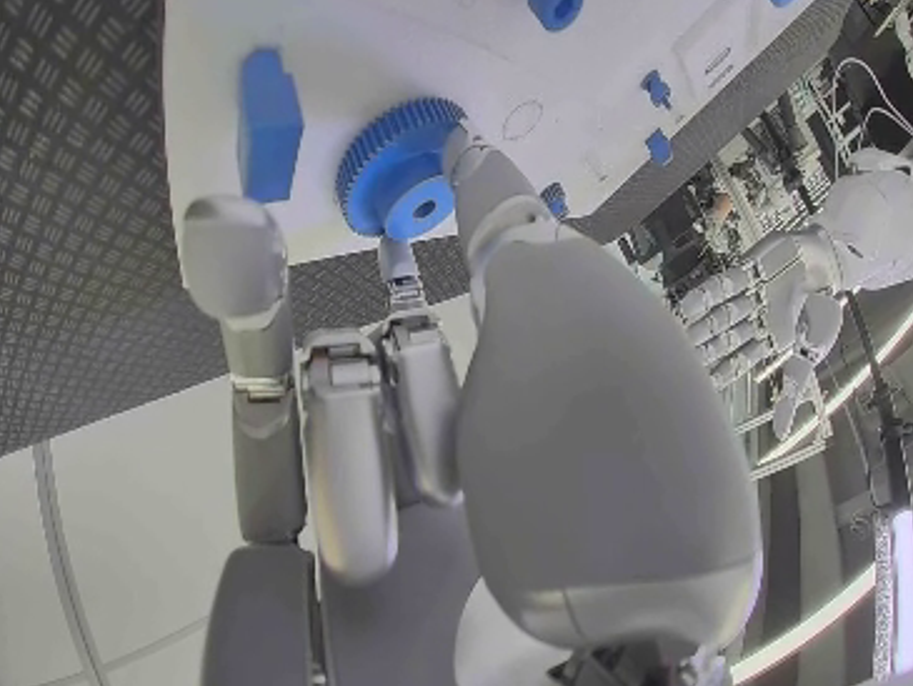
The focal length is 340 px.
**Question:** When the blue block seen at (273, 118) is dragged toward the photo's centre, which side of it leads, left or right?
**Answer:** Right.

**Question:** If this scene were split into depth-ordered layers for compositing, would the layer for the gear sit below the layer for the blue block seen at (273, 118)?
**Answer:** Yes.

